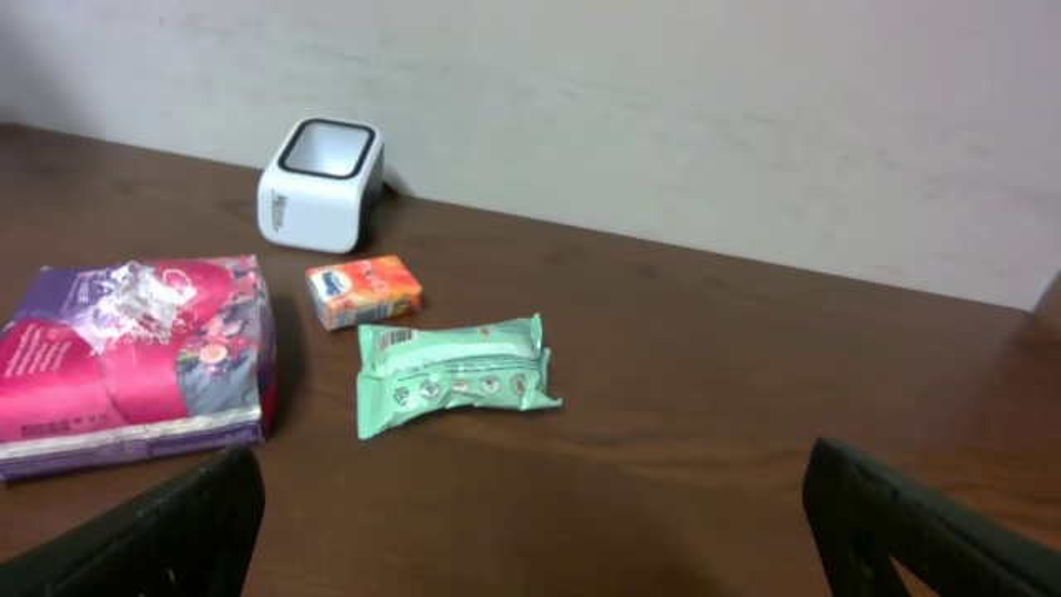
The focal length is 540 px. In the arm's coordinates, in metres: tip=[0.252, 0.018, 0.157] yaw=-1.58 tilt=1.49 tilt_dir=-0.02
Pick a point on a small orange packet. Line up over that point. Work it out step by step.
Small orange packet: at (367, 291)
Going straight down, the gripper lands: below the image
Offset right in the image ≈ -0.102 m
Offset up in the image ≈ 0.277 m
Image right, in the arm's axes = (cos(yaw), sin(yaw)) = (cos(-1.58), sin(-1.58)) = (-0.009, -1.000)
Image up, in the arm's axes = (-sin(yaw), cos(yaw)) = (1.000, -0.009)
Move = offset right × image right + offset up × image up = -0.102 × (-0.009, -1.000) + 0.277 × (1.000, -0.009) = (0.278, 0.100) m
Target = tip + move = (0.252, 0.018) + (0.278, 0.100) = (0.530, 0.118) m
Distance to move = √(0.278² + 0.100²) = 0.295 m
Lined up before moving (within 0.02 m)? 0.295 ≥ 0.02, so no
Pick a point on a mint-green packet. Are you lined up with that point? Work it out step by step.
Mint-green packet: at (440, 370)
Going straight down, the gripper lands: below the image
Offset right in the image ≈ -0.037 m
Offset up in the image ≈ 0.194 m
Image right, in the arm's axes = (cos(yaw), sin(yaw)) = (cos(-1.58), sin(-1.58)) = (-0.009, -1.000)
Image up, in the arm's axes = (-sin(yaw), cos(yaw)) = (1.000, -0.009)
Move = offset right × image right + offset up × image up = -0.037 × (-0.009, -1.000) + 0.194 × (1.000, -0.009) = (0.194, 0.035) m
Target = tip + move = (0.252, 0.018) + (0.194, 0.035) = (0.446, 0.053) m
Distance to move = √(0.194² + 0.035²) = 0.197 m
Lined up (within 0.02 m)? 0.197 ≥ 0.02, so no
